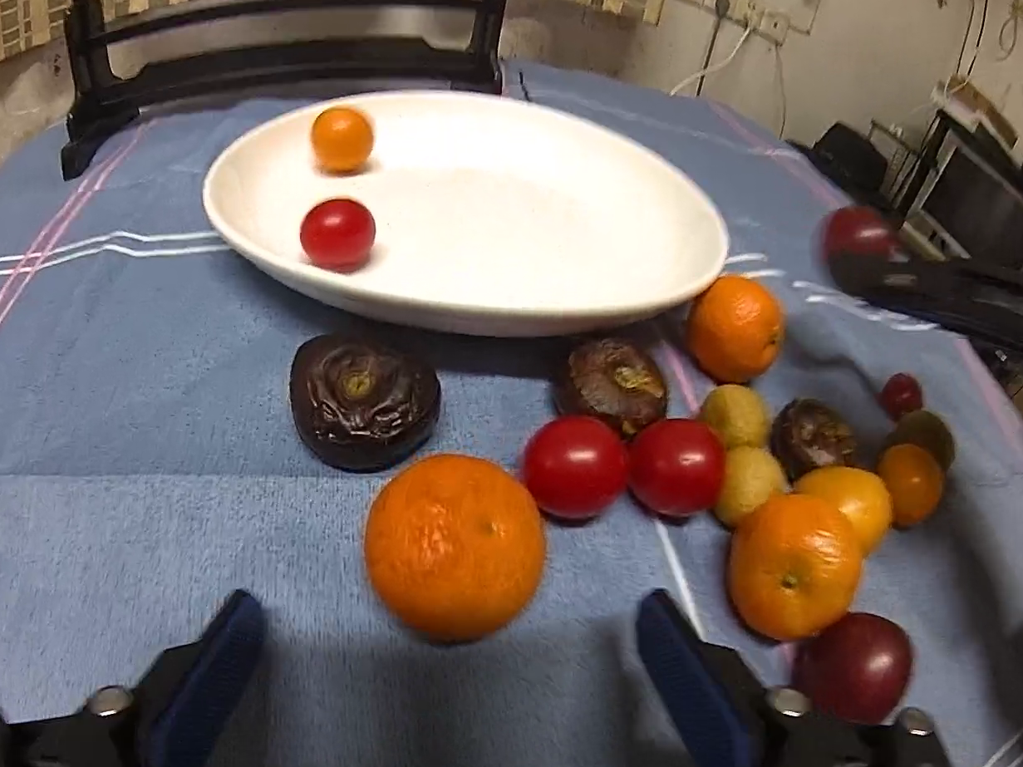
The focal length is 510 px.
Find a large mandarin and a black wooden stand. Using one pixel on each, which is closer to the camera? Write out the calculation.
Large mandarin: pixel (455, 546), depth ≈ 10.6 cm
Black wooden stand: pixel (290, 64), depth ≈ 30.9 cm
Depths: 10.6 < 30.9
Closer to the camera: large mandarin
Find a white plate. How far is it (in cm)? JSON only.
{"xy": [623, 279], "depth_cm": 21.3}
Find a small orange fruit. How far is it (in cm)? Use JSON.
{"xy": [342, 137], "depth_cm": 22.4}
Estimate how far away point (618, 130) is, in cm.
38.5
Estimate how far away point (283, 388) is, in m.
0.165
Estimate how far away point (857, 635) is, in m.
0.102
